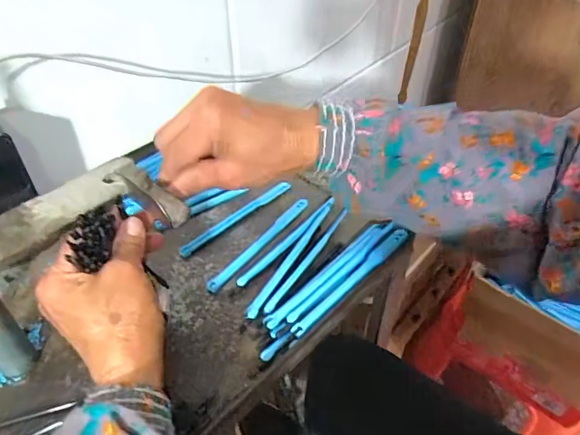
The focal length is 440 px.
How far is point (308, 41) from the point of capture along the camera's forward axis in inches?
36.77

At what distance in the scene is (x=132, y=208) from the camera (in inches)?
12.14

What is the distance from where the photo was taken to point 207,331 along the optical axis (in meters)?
0.356

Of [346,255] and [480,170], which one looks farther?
[346,255]

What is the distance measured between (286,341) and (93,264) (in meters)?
0.150

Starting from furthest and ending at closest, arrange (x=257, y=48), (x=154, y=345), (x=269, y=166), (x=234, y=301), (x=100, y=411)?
(x=257, y=48)
(x=234, y=301)
(x=269, y=166)
(x=154, y=345)
(x=100, y=411)

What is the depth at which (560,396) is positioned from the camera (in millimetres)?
630

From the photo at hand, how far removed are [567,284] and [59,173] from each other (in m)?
0.456

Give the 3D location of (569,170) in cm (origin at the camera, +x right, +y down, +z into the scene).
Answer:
(17.7, -3.0, 28.8)

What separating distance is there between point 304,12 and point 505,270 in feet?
2.221

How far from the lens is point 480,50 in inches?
40.13

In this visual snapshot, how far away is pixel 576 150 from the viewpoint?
0.958ft

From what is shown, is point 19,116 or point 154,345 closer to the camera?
point 154,345

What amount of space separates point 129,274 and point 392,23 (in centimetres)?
95.9

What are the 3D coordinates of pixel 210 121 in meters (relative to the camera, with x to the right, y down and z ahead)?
(-0.051, -0.061, 0.274)

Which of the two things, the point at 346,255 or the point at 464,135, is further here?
the point at 346,255

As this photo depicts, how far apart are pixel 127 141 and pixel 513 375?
60.7cm

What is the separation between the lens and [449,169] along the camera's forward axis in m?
0.308

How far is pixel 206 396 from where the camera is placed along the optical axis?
0.317 meters

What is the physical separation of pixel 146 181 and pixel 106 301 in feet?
0.314

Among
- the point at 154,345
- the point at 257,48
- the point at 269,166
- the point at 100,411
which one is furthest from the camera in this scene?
the point at 257,48

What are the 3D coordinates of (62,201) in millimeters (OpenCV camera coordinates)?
(-156, -11, 291)

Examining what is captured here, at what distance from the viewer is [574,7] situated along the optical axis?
0.876 metres
